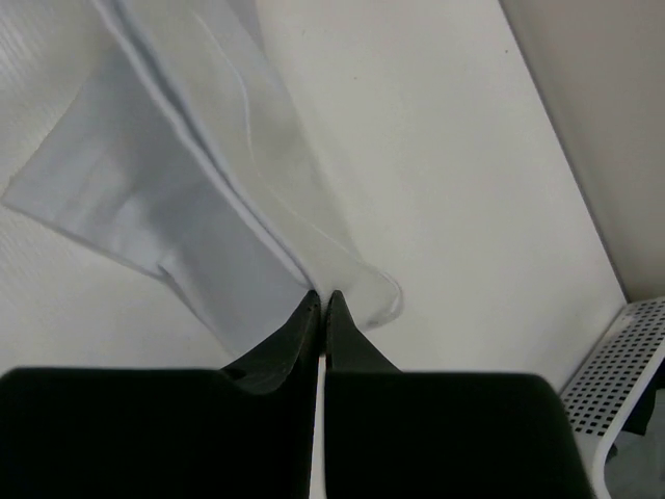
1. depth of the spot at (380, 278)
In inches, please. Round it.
16 in
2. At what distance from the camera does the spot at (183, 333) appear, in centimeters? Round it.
31 cm
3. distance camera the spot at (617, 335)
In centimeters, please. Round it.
55 cm
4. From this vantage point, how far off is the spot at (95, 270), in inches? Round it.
11 in
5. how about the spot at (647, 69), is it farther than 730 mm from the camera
no
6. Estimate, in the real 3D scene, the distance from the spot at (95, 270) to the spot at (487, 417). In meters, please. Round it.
0.32 m
